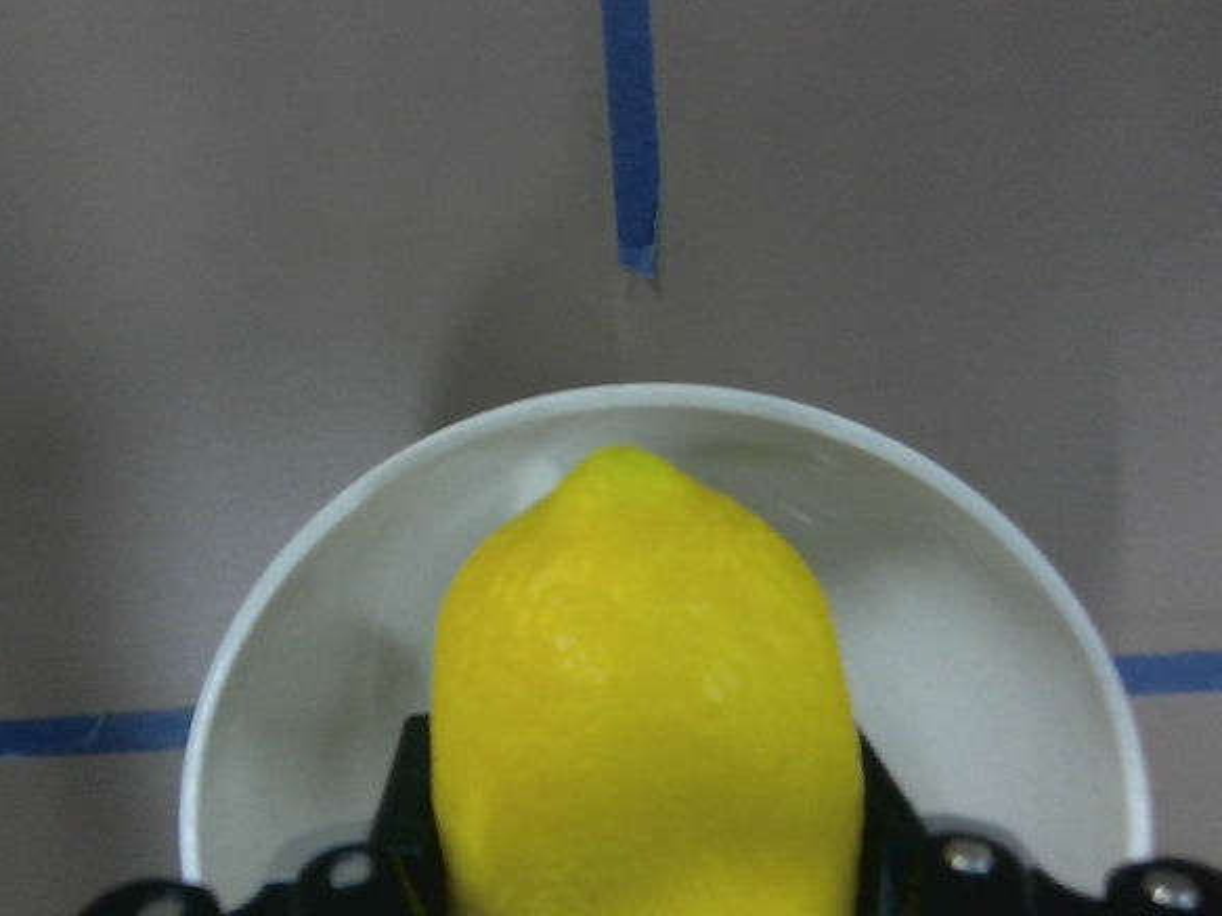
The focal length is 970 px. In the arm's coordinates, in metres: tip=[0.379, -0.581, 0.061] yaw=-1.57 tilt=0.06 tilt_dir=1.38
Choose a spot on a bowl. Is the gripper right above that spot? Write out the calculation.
Bowl: pixel (944, 655)
Where the gripper would land: (627, 763)
Gap right in the picture ≈ 0.069 m
Gap up in the picture ≈ -0.001 m
Picture right, in the arm's axes = (cos(yaw), sin(yaw)) = (cos(-1.57), sin(-1.57)) = (0.001, -1.000)
Picture up, in the arm's axes = (-sin(yaw), cos(yaw)) = (1.000, 0.001)
Move = gap right × picture right + gap up × picture up = 0.069 × (0.001, -1.000) + (-0.001) × (1.000, 0.001) = (-0.001, -0.069) m
Goal = tip + move = (0.379, -0.581) + (-0.001, -0.069) = (0.378, -0.650) m
Distance to move = √((-0.001)² + (-0.069)²) = 0.069 m
Lined up (within 0.02 m)? 0.069 ≥ 0.02, so no
